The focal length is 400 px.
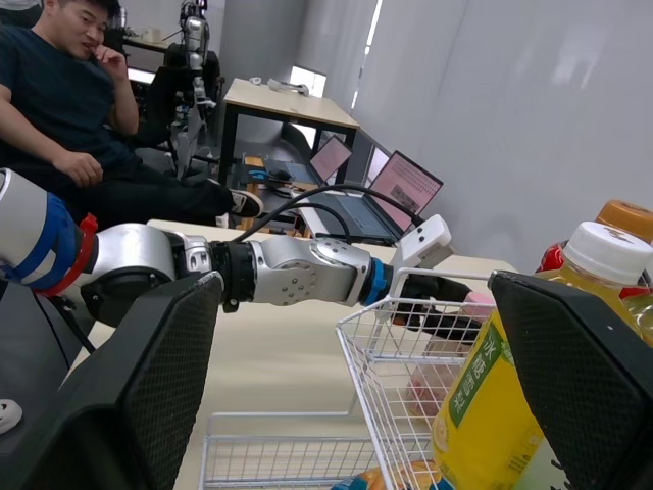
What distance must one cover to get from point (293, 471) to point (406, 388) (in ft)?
0.53

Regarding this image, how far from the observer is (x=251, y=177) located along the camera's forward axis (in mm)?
1549

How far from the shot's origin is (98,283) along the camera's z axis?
29.3 cm

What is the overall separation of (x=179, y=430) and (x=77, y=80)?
1.36 meters

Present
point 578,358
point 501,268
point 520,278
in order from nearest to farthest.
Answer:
1. point 578,358
2. point 520,278
3. point 501,268

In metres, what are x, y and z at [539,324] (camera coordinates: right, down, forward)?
(0.044, 0.016, 0.082)

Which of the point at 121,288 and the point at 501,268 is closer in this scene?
the point at 121,288

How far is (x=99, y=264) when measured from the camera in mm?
296

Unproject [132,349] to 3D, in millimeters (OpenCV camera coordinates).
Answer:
(-31, 16, 63)

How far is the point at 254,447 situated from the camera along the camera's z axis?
0.37 metres

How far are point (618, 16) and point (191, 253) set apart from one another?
0.91 meters

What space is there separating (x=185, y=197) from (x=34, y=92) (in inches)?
18.46

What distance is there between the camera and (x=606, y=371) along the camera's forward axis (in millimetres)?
64

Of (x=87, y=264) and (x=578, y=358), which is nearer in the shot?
(x=578, y=358)

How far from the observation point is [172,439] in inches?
2.80

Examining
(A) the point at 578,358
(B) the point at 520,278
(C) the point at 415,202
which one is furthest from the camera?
(C) the point at 415,202

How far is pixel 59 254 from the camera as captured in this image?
0.900ft

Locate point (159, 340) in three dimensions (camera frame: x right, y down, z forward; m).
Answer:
(-0.028, 0.016, 0.067)

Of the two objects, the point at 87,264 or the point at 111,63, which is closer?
the point at 87,264

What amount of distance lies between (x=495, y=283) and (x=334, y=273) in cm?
27.9

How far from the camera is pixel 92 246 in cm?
29.7

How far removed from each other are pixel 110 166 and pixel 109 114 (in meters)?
0.18

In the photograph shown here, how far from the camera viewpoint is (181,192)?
1195 millimetres
